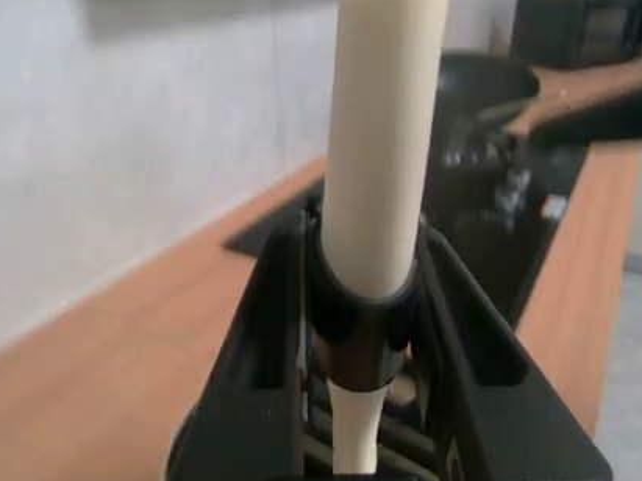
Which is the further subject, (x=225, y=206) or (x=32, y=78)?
(x=225, y=206)

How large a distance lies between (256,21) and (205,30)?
12.5 centimetres

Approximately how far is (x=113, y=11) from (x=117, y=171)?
7.33 inches

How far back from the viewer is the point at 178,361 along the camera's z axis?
516 mm

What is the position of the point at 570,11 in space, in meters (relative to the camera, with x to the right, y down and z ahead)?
(0.730, -0.667, 1.487)

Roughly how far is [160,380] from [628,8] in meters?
1.68

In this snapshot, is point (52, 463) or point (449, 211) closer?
point (52, 463)

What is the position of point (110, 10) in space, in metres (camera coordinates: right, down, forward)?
(-0.241, -0.264, 0.584)

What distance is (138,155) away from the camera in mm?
673

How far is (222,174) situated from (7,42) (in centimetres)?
38.3

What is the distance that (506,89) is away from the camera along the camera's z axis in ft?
3.33

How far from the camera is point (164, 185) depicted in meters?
0.73

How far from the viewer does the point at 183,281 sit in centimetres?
65.6

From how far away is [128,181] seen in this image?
0.67m

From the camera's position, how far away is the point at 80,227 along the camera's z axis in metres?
0.62

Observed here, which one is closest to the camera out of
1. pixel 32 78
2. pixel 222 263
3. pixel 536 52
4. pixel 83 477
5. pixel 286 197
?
pixel 83 477

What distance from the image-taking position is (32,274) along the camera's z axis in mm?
575
